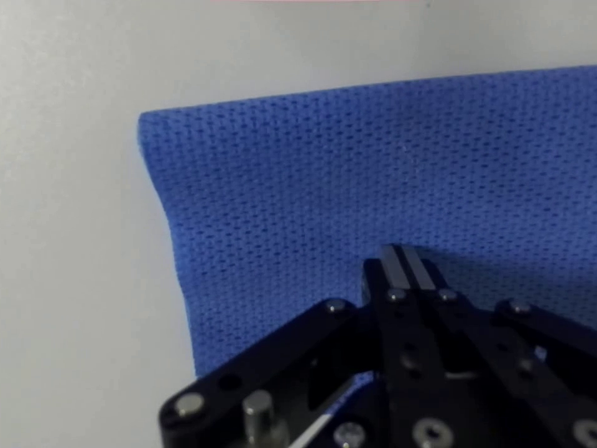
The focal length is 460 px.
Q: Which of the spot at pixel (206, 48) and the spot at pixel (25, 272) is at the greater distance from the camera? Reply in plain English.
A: Between the spot at pixel (206, 48) and the spot at pixel (25, 272), the object deeper in the scene is the spot at pixel (25, 272).
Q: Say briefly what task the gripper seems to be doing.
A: Probably handling or folding a cloth
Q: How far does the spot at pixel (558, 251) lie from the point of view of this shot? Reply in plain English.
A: The distance between the camera and the spot at pixel (558, 251) comes out to 166mm.
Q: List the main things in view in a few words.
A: Blue cloth, black gripper, pale surface, pink edge
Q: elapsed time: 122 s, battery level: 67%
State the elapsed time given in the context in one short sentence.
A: The elapsed time is 122 s.
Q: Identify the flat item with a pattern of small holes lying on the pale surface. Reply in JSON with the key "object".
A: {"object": "blue cloth"}
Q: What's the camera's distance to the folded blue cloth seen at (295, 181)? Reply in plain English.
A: Relative to the camera, the folded blue cloth seen at (295, 181) sits at a depth of 164mm.
